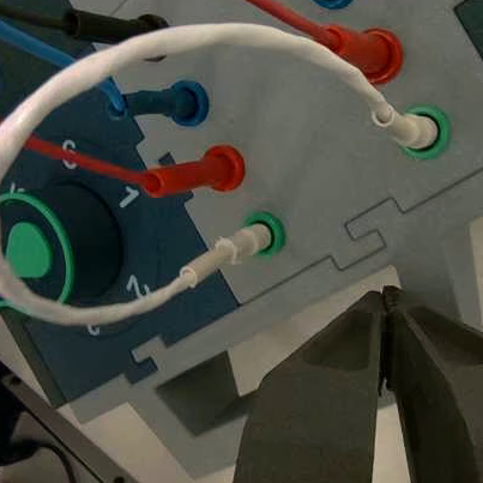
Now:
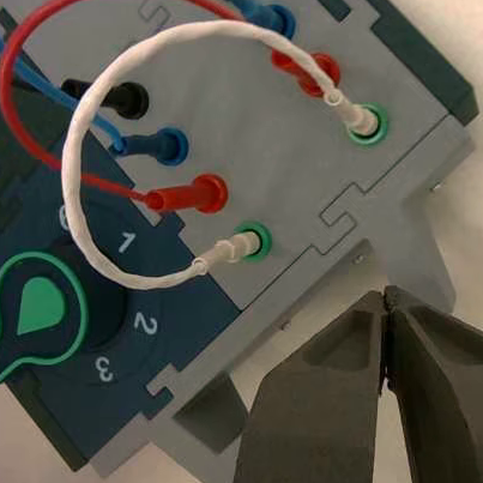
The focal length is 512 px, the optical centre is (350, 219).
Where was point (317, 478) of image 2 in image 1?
on the gripper
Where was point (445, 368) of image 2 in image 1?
on the gripper
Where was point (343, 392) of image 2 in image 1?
on the gripper
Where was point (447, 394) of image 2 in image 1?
on the gripper
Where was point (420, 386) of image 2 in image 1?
on the gripper
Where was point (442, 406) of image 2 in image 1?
on the gripper
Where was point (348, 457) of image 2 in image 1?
on the gripper
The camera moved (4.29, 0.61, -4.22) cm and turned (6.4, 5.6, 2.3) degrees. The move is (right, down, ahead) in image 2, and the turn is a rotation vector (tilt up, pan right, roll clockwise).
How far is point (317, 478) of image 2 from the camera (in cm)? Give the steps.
Match in image 1: it moves with the camera, so can't triangulate
Estimated depth ≈ 6.9 cm
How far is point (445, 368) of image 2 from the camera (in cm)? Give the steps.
Match in image 1: it moves with the camera, so can't triangulate
Estimated depth ≈ 8.6 cm
